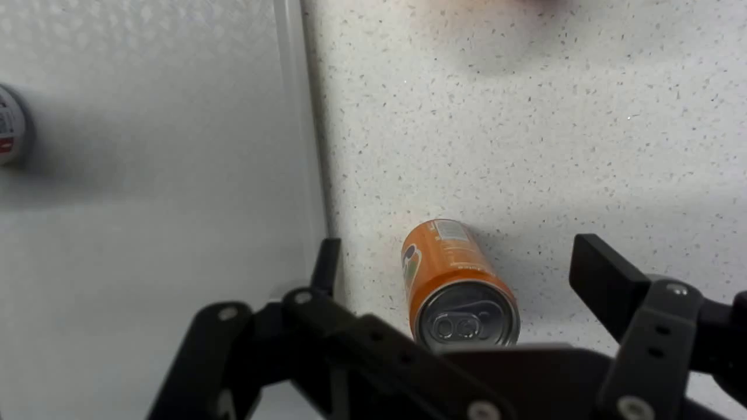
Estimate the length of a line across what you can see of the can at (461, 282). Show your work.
Real span: about 5.0 cm
Edge pixels: (405, 290), (500, 278)
Span in pixels = sqrt((500 - 405)^2 + (290 - 278)^2) = 96 px
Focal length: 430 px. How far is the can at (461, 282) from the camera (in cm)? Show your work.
Depth = focal length * real span / span in pixels = 430 * 5.0 / 96 = 22.4 cm
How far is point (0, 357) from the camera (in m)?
0.338
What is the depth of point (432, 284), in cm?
21.6
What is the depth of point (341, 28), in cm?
27.5
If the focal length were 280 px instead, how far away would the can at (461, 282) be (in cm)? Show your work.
Depth = focal length * real span / span in pixels = 280 * 5.0 / 96 = 14.6 cm
